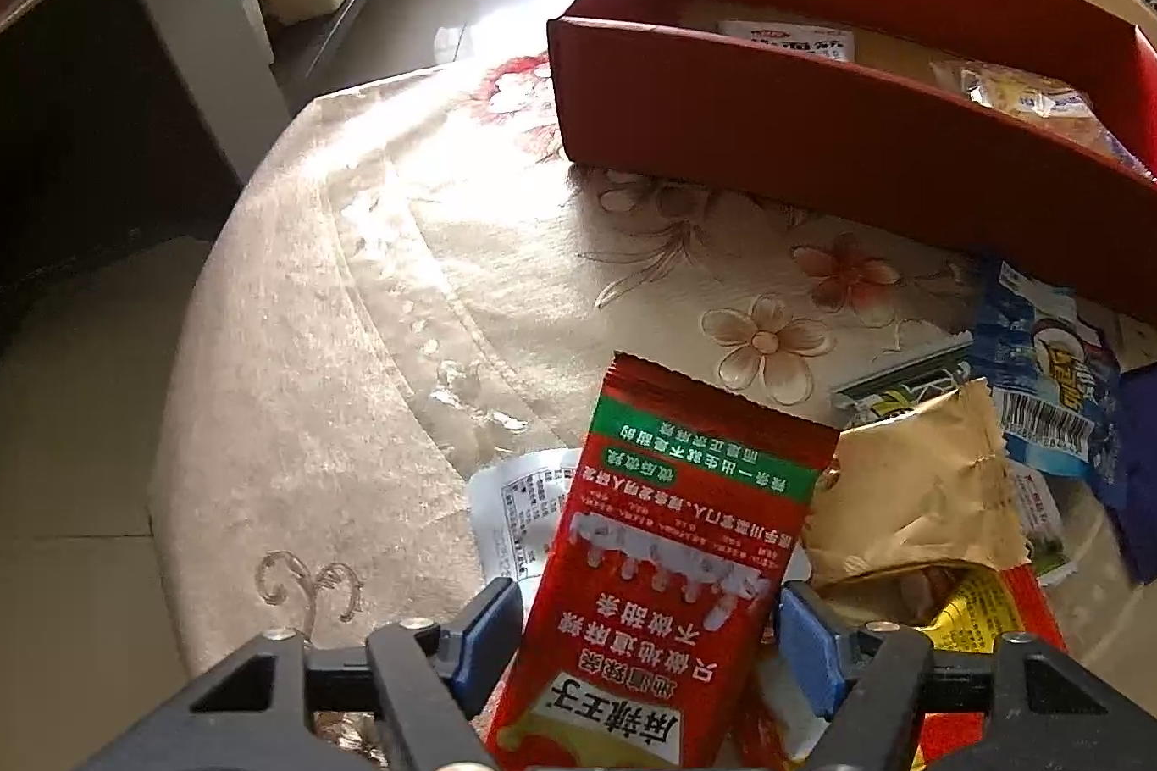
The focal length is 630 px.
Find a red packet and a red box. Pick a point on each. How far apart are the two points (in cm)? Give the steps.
Red packet: at (669, 562), depth ≈ 14.2 cm
Red box: at (855, 164), depth ≈ 19.8 cm
Difference in the image plane ≈ 14.3 cm
Depth difference = 19.8 − 14.2 = 5.6 cm
Total distance = √(difference in the image plane² + depth difference²) = √(14.3² + 5.6²) = 15.4 cm
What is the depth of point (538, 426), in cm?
19.3
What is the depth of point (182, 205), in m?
0.40
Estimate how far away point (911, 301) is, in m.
0.21
